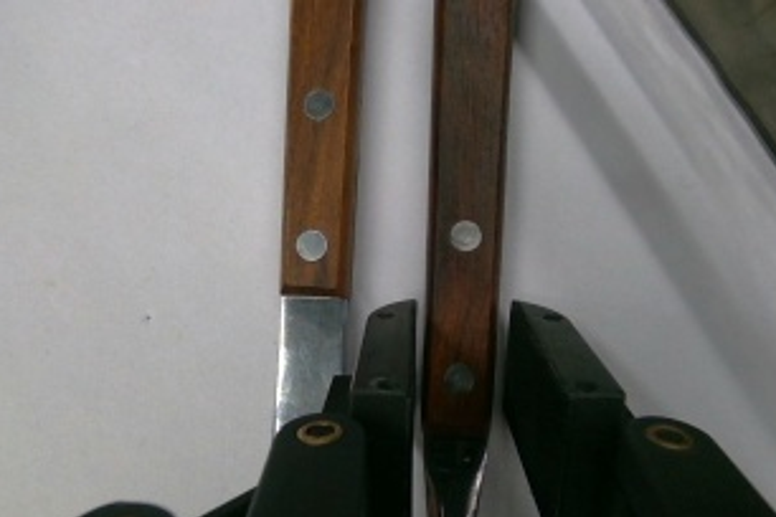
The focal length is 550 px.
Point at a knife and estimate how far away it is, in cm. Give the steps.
Location: (315, 117)
Endpoints: (285, 214), (353, 216)
Size in pixels = sqrt((353 - 285)**2 + (216 - 214)**2) = 68 px
Physical size ~ 1.3 cm
Distance from the camera = focal length * physical size / size in pixels = 550 * 1.3 / 68 = 10.5 cm
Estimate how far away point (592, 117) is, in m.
0.114
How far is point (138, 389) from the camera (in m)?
0.112
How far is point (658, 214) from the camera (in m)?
0.112
